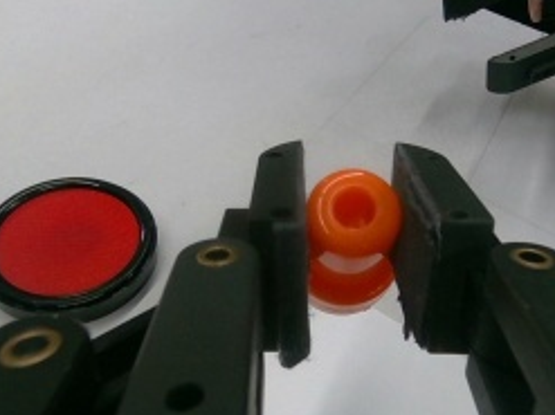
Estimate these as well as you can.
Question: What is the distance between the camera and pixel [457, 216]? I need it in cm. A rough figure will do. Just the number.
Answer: 8

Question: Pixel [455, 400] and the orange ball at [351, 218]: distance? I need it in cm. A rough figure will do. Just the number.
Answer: 13

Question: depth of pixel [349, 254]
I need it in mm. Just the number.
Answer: 100

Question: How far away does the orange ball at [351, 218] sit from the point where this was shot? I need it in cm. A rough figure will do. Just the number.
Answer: 10

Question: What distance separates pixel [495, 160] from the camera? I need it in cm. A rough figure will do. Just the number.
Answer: 30

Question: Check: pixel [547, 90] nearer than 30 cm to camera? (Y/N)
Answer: N

